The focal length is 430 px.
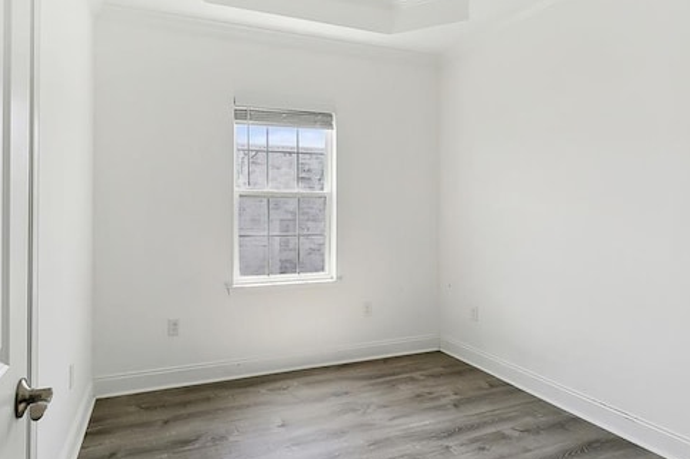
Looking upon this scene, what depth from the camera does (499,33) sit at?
3.34 m

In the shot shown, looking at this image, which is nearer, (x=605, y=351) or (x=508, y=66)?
(x=605, y=351)

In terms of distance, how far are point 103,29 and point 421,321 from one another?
337 centimetres

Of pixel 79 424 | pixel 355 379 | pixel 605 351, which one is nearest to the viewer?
pixel 79 424

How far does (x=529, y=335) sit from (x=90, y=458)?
2816 mm

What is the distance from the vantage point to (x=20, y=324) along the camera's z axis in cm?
77

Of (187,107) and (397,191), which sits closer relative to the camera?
(187,107)

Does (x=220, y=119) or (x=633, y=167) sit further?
(x=220, y=119)

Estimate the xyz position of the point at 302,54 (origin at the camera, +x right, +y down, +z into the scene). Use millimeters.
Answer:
(-342, -1378, 3362)

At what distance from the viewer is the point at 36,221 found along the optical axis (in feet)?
4.60

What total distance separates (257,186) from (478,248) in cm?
184

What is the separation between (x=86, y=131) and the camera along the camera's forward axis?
2.43 meters

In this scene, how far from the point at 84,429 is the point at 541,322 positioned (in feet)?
9.64

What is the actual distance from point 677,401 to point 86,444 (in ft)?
10.1

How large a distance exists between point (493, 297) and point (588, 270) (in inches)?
31.4

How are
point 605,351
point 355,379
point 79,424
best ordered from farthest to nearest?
1. point 355,379
2. point 605,351
3. point 79,424

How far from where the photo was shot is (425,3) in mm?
3225

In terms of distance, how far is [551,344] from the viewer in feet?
9.92

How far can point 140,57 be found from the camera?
2.84 meters

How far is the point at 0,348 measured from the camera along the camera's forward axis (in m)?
0.68

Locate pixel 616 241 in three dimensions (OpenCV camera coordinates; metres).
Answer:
(1.53, 0.07, 2.63)

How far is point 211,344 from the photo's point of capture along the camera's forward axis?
312 cm

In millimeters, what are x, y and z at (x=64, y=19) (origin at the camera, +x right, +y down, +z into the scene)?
(-1293, -970, 1857)
